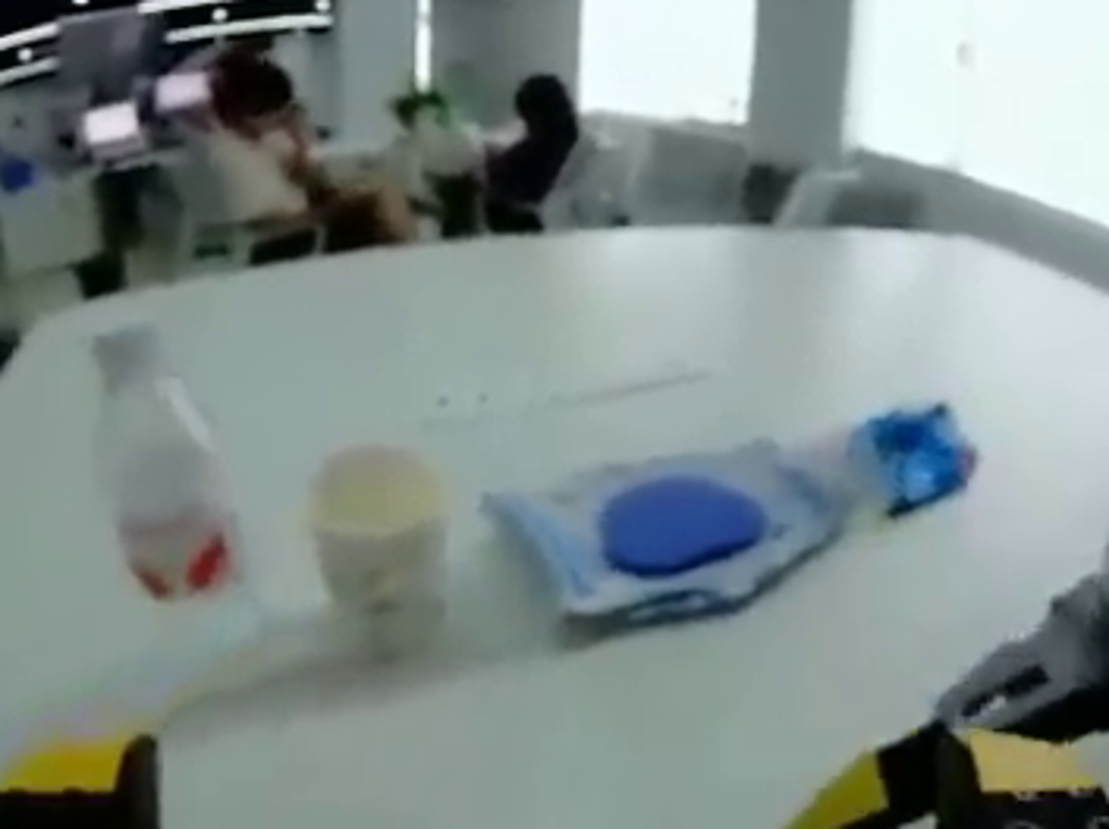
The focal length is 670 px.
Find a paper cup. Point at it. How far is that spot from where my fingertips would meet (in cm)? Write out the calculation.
Where the fingertips would meet: pixel (529, 716), depth ≈ 12.4 cm
Paper cup: pixel (378, 494), depth ≈ 30.3 cm
Forward = object depth - fingertip depth = 30.3 - 12.4 = 17.9 cm
Right of the fingertips ≈ -7.3 cm
Down from the fingertips ≈ -3.4 cm
Distance = sqrt(forward^2 + right^2 + down^2) = sqrt(17.9^2 + (-7.3)^2 + (-3.4)^2) = 19.6 cm
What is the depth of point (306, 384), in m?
0.567
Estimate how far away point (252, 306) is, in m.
0.770
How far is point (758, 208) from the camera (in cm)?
251.4
